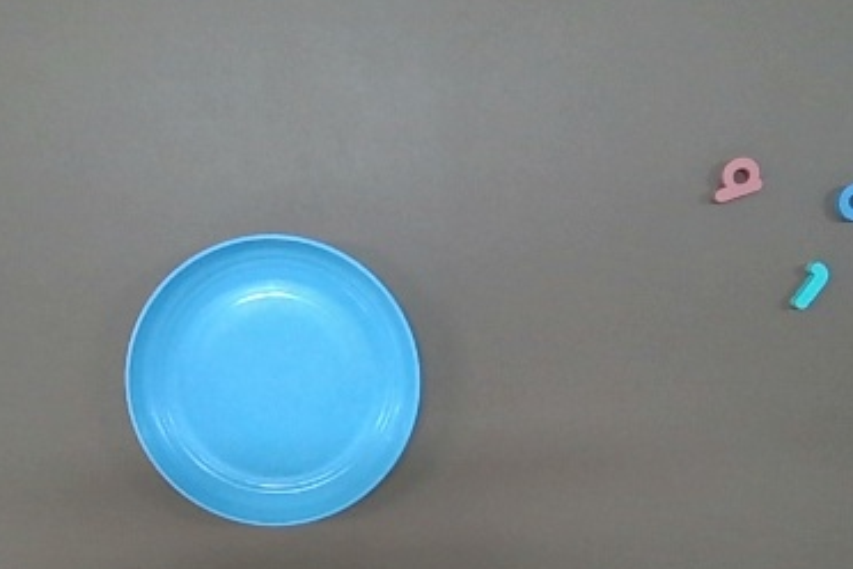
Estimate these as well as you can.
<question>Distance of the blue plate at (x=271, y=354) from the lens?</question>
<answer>61.1 cm</answer>
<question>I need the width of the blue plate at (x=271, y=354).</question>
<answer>19.6 cm</answer>
